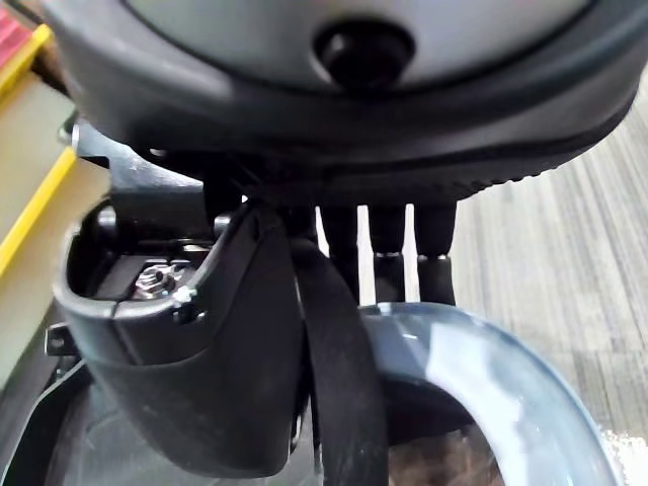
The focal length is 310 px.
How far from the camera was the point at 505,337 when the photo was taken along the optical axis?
96 millimetres

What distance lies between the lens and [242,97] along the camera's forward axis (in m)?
0.046

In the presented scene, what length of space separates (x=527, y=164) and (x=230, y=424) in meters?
0.078

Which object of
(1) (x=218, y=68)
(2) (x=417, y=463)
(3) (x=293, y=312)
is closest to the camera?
(1) (x=218, y=68)

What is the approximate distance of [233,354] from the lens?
0.054 metres

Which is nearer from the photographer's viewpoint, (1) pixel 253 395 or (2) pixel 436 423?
(1) pixel 253 395

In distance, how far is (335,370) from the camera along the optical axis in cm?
7.3

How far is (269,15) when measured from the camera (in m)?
0.041

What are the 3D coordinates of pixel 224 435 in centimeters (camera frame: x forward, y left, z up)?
(6.1, 2.1, -3.7)

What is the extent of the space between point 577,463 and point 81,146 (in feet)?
0.430

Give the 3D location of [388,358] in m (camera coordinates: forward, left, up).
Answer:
(0.085, -0.016, -0.031)

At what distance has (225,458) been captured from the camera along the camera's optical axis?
0.213 ft

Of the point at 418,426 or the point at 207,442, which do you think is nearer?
the point at 207,442

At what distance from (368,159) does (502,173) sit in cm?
2.7

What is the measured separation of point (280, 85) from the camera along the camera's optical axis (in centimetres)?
4.7

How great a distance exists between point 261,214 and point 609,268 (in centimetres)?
66.4

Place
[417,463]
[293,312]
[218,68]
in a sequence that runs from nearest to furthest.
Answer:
[218,68], [293,312], [417,463]

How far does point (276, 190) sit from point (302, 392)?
0.050 metres

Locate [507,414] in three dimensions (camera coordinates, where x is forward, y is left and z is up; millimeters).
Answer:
(77, -45, -42)

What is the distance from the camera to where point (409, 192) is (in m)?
0.068

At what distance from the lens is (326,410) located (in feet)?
0.234

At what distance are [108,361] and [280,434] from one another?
4.4 cm

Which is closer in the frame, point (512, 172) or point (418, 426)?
point (512, 172)
